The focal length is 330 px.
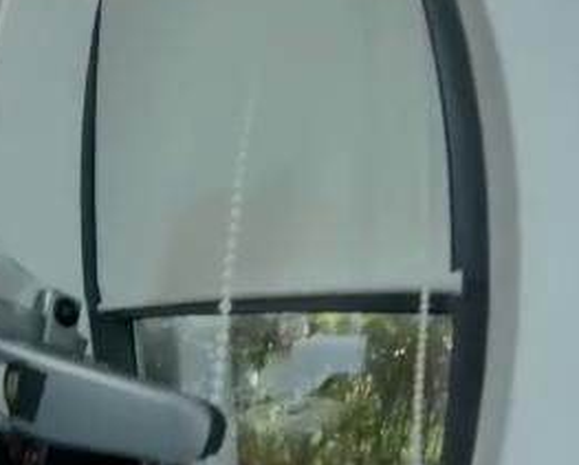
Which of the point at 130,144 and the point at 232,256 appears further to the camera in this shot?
the point at 130,144

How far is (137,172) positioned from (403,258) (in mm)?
519

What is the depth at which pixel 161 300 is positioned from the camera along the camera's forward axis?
57.8 cm

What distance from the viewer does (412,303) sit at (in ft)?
1.288

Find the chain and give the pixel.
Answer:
(225,307)

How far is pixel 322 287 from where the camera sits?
0.422 metres

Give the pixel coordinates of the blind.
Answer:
(269,89)

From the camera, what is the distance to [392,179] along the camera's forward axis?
0.394m

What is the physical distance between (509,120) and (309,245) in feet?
0.879

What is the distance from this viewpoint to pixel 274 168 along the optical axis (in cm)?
47.7

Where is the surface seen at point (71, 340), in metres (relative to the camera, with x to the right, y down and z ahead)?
(-0.123, 0.052, 0.158)

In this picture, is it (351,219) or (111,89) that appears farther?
(111,89)

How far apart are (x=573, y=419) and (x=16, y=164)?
3.251ft

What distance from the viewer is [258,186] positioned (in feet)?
1.600

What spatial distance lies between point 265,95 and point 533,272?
1.331 feet

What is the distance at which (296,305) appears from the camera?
0.470 m

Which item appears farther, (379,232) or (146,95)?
(146,95)

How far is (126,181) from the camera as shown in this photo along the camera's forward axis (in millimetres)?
660

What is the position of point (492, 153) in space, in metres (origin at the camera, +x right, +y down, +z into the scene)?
(0.203, -0.092, 0.333)
